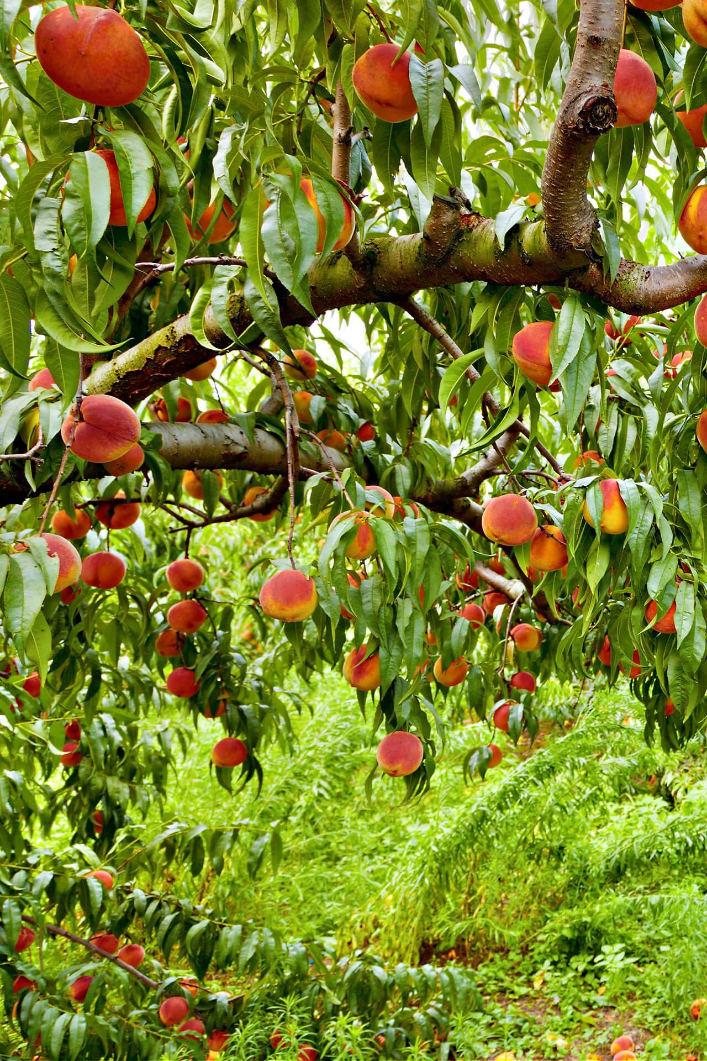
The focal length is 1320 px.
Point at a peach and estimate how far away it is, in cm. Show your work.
Location: (92, 55)
Endpoints: (39, 21), (145, 87)
Span in the image = √((145 − 39)² + (87 − 21)²) = 125 px
Real span ≈ 7.8 cm
Depth = focal length × real span / span in the image = 1320 × 7.8 / 125 = 82.4 cm
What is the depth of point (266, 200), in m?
0.951
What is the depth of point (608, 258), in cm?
106.1
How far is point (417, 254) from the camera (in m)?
1.177
